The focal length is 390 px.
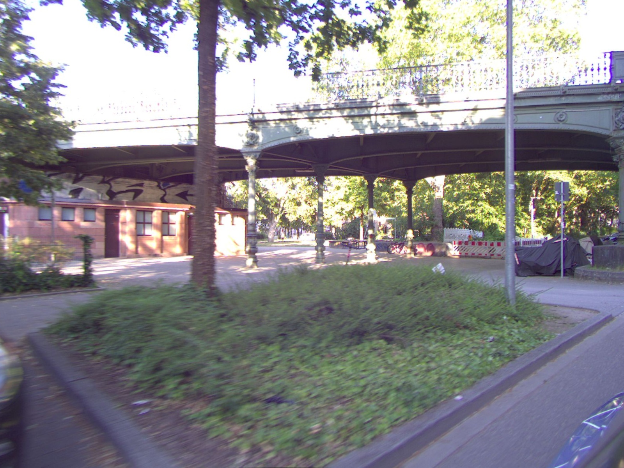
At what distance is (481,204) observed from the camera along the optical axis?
35732 mm

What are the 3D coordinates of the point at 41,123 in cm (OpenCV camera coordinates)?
(-596, -233, 808)

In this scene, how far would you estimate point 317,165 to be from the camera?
18787mm

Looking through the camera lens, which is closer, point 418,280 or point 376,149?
point 418,280

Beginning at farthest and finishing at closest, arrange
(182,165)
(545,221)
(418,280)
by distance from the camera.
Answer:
1. (545,221)
2. (182,165)
3. (418,280)

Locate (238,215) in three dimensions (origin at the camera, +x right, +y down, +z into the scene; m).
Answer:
(-4.69, -1.12, 24.13)

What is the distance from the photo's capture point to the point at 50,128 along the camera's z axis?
834 centimetres

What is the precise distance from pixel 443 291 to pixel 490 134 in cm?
1388

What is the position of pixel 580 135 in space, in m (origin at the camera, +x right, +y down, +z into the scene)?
(11.55, -4.11, 17.55)

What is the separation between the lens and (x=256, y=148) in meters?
15.7

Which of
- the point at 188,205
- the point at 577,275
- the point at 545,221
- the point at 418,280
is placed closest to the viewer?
the point at 418,280

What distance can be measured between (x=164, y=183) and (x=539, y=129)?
2014cm

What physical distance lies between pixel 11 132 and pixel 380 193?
4504 cm

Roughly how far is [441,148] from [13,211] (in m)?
19.5

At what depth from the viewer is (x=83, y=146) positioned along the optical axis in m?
16.9

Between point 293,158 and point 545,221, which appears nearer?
point 293,158

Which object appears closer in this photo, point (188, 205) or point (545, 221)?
point (188, 205)

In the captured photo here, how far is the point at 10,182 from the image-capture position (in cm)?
921

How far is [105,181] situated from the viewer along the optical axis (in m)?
21.2

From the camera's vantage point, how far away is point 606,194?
197 ft

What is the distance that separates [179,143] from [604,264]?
52.2ft

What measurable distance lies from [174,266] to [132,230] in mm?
5367

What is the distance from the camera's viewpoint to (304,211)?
60.0m
